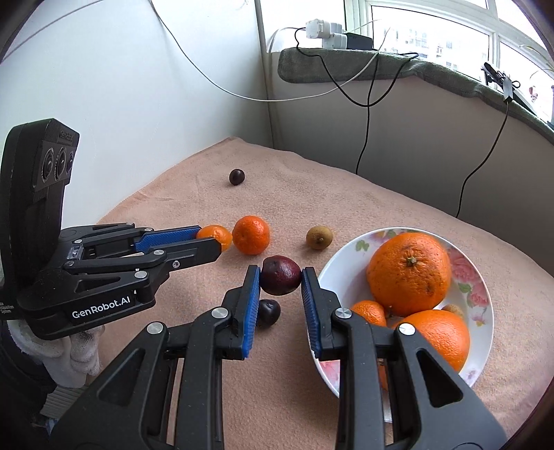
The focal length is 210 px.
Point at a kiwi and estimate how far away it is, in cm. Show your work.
Pixel: (319, 237)
Opposite edges: (306, 233), (331, 242)
Apparent size = sqrt((331 - 306)**2 + (242 - 233)**2) = 27 px
Real size ~ 2.7 cm
Distance from the camera = focal length * real size / apparent size = 210 * 2.7 / 27 = 21.0 cm
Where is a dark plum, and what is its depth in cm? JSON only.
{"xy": [280, 279], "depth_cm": 11.2}
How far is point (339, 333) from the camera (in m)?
0.071
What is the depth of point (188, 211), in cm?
29.0
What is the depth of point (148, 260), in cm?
10.3
